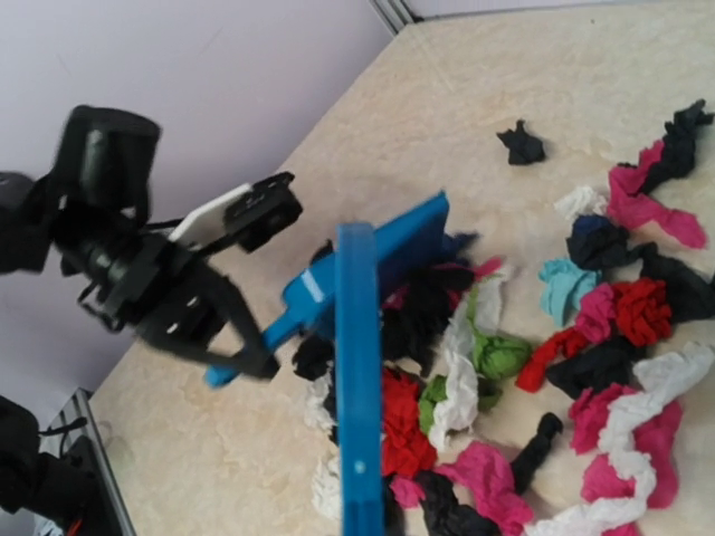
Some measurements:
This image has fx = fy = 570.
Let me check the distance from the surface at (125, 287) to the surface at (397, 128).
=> about 39.5 cm
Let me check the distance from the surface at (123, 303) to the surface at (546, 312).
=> about 27.2 cm
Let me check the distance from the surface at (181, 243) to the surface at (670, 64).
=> about 42.2 cm
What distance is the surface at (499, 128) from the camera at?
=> about 52.1 cm
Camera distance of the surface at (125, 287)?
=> about 34.3 cm
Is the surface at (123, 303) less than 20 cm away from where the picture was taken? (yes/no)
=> no
